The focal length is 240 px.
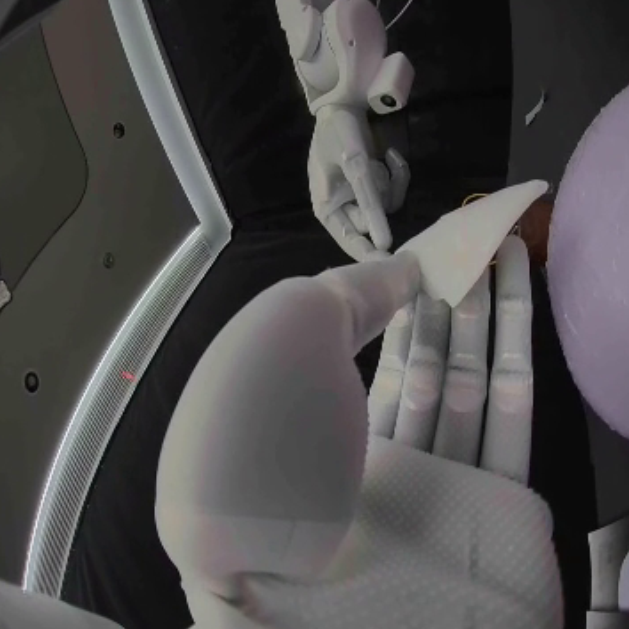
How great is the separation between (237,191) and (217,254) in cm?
39.1

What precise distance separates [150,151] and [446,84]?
1543mm

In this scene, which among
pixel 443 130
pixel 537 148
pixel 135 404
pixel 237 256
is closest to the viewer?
pixel 537 148

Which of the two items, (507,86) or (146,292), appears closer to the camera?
(507,86)

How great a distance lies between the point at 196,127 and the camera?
4.380 feet

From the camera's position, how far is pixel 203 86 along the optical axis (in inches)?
44.94

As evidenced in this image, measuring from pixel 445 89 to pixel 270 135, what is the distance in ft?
3.019

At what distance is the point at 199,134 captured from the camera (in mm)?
1371

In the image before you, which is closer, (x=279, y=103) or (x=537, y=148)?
(x=537, y=148)

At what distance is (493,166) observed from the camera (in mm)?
802

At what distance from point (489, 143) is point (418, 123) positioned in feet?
1.059

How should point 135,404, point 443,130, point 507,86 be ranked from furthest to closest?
point 135,404 > point 443,130 > point 507,86

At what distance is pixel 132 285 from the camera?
1.155m

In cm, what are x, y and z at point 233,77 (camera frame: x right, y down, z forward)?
(-47.2, -104.0, 105.9)

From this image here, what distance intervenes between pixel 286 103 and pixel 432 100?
2.339ft

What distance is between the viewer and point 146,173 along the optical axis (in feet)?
3.712

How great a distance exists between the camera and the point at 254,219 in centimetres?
166.3

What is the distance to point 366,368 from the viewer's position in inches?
27.70

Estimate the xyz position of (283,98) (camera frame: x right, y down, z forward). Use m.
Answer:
(-0.181, -0.891, 1.062)

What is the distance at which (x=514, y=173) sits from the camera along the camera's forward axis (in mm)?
407

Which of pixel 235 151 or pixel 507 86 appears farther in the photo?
pixel 235 151

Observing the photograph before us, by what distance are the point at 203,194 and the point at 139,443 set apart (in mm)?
1275

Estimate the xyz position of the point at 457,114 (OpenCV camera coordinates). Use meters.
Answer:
(0.578, -0.685, 0.763)
